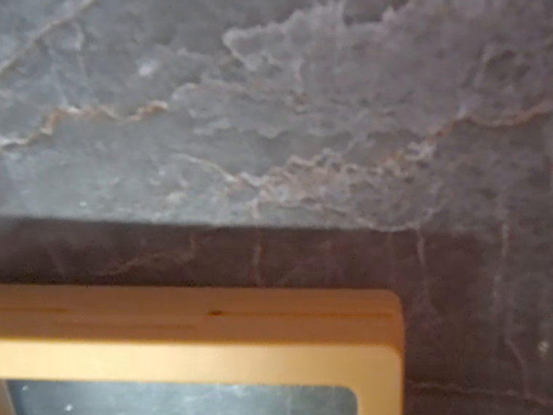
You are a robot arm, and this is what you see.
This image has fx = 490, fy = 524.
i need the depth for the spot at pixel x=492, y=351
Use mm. 85 mm
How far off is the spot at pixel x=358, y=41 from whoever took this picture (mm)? 80 mm
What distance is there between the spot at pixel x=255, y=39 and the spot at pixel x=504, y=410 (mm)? 79 mm
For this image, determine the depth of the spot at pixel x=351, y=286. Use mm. 90 mm
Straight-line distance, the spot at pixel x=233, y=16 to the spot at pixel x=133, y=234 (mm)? 41 mm
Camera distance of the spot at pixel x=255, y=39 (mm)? 84 mm
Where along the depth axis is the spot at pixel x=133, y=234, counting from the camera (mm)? 99 mm
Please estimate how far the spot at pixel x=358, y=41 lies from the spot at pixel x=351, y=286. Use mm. 40 mm
